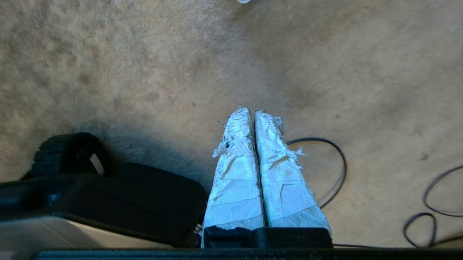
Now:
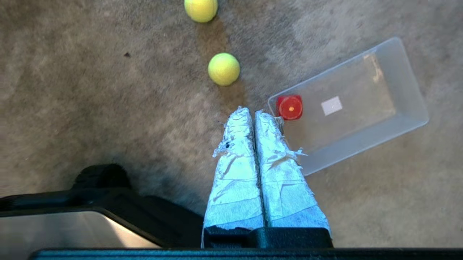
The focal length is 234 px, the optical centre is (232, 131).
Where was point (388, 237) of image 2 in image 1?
[382, 78]
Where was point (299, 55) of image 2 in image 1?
out of view
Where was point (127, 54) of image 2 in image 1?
out of view
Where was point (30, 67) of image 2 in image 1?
out of view
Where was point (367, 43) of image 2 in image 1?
out of view
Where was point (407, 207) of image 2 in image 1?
[405, 29]
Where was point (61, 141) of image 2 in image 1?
out of view
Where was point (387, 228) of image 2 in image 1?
[380, 66]
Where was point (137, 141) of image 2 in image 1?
[17, 29]
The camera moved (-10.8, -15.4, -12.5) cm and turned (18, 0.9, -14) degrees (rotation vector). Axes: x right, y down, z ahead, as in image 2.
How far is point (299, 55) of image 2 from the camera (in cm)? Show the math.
In image 1: out of view, so can't triangulate
Depth ≈ 50.7 cm
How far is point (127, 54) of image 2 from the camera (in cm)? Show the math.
In image 1: out of view, so can't triangulate
Depth ≈ 52.7 cm
